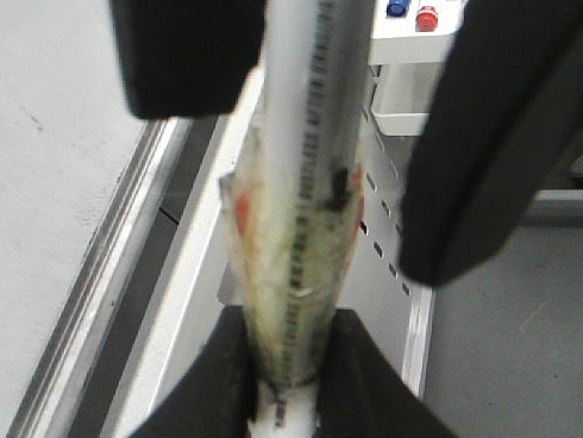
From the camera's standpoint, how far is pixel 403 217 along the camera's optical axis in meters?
0.071

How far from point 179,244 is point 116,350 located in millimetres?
49

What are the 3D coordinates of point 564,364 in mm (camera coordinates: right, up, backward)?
(422, -224, -930)

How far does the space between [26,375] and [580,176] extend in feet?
3.427

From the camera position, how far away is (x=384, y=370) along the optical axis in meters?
0.092

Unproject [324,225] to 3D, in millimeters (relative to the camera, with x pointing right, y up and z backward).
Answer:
(5, -1, -86)

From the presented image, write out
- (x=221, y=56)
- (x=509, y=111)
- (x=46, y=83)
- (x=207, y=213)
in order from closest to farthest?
1. (x=509, y=111)
2. (x=221, y=56)
3. (x=46, y=83)
4. (x=207, y=213)

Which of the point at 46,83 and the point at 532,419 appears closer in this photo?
the point at 46,83

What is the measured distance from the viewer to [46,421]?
6.77 inches

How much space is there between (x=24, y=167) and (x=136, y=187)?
1.72 inches

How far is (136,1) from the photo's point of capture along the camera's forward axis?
0.240 ft

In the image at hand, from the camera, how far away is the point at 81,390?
182 millimetres

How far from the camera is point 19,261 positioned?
0.160m

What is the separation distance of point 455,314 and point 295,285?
0.985 meters

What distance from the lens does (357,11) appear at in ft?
0.227

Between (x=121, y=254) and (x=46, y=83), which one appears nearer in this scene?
(x=46, y=83)

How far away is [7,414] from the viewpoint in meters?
0.160

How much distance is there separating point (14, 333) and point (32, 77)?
0.069 m

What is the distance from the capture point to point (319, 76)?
2.83 inches

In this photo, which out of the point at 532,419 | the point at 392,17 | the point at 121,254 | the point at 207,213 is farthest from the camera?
the point at 532,419

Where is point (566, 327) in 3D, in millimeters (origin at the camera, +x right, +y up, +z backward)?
(438, -172, -954)

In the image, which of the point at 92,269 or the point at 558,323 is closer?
the point at 92,269

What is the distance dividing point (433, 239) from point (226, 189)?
40mm
